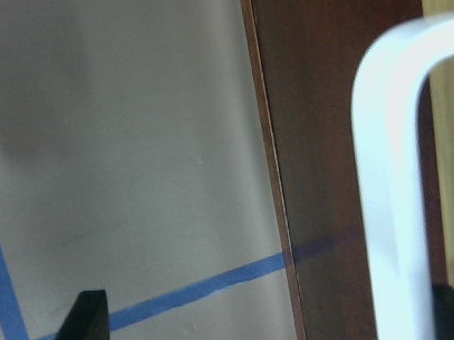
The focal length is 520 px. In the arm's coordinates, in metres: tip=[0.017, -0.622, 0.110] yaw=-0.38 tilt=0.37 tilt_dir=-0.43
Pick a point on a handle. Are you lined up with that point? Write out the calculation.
Handle: at (393, 212)
Where the gripper would land: (167, 200)
Gap right in the picture ≈ 0.008 m
Gap up in the picture ≈ 0.041 m (measured parallel to the ground, though from here the point appears below the landing spot)
Picture right, in the arm's axes = (cos(yaw), sin(yaw)) = (cos(-0.38), sin(-0.38)) = (0.929, -0.371)
Picture up, in the arm's axes = (-sin(yaw), cos(yaw)) = (0.371, 0.929)
Move = gap right × picture right + gap up × picture up = 0.008 × (0.929, -0.371) + 0.041 × (0.371, 0.929) = (0.023, 0.035) m
New position = tip + move = (0.017, -0.622) + (0.023, 0.035) = (0.040, -0.587) m
Length of the move = √(0.023² + 0.035²) = 0.042 m
Lined up (within 0.02 m)? 0.042 ≥ 0.02, so no
